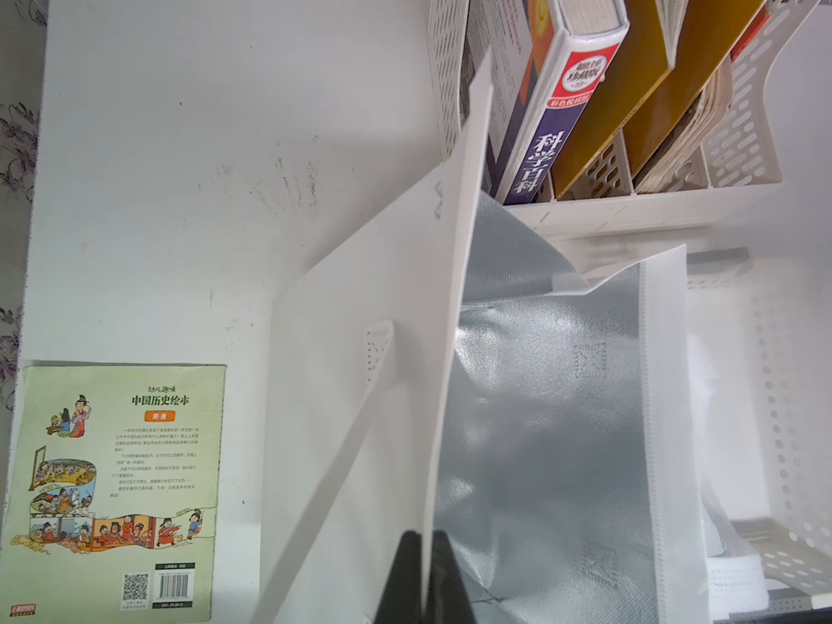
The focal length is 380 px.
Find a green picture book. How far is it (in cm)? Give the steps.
Pixel: (110, 522)
Edges: (7, 495), (215, 507)
Size in the image = √((215 - 7)² + (507 - 495)²) = 208 px
True size ≈ 19.5 cm
Distance from the camera = focal length × true size / size in the image = 380 × 19.5 / 208 = 35.6 cm
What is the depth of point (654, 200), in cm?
36.3
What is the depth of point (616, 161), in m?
0.379
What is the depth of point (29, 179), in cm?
44.6
